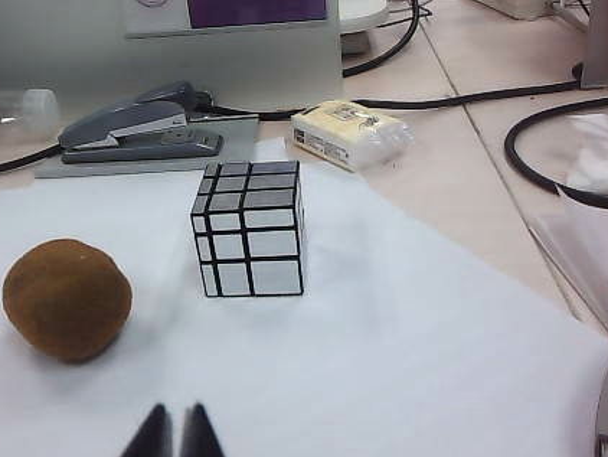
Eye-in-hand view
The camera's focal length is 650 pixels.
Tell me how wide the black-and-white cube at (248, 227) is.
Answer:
Around 60 mm
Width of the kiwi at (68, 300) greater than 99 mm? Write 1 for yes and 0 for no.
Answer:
0
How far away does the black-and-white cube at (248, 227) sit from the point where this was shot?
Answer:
Around 354 mm
